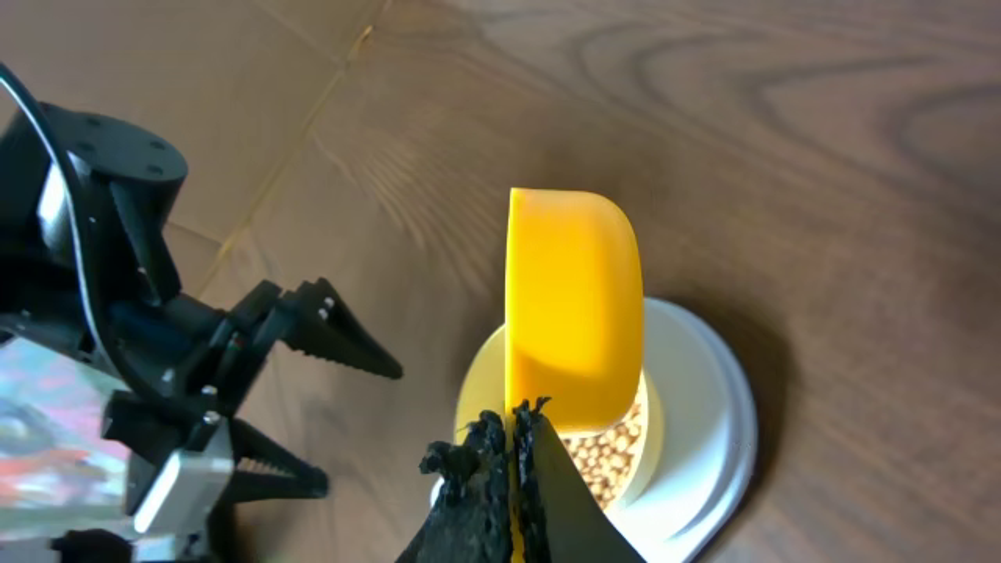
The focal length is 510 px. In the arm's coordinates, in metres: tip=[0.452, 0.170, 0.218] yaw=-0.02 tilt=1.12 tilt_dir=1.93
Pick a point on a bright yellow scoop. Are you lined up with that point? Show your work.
Bright yellow scoop: pixel (574, 283)
Where the gripper would land if lowered straight down: (770, 547)
Gap right in the picture ≈ 0.014 m, after correcting for the viewing angle (in raw pixels, the point is left of the landing spot)
Gap up in the picture ≈ 0.040 m
Picture right, in the arm's axes = (cos(yaw), sin(yaw)) = (cos(-0.02), sin(-0.02)) = (1.000, -0.020)
Picture up, in the arm's axes = (-sin(yaw), cos(yaw)) = (0.020, 1.000)
Move = gap right · picture right + gap up · picture up = 0.014 · (1.000, -0.020) + 0.040 · (0.020, 1.000) = (0.015, 0.040) m
Target = tip + move = (0.452, 0.170) + (0.015, 0.040) = (0.467, 0.210) m
Distance to move = √(0.015² + 0.040²) = 0.043 m
Lined up (within 0.02 m)? 0.043 ≥ 0.02, so no
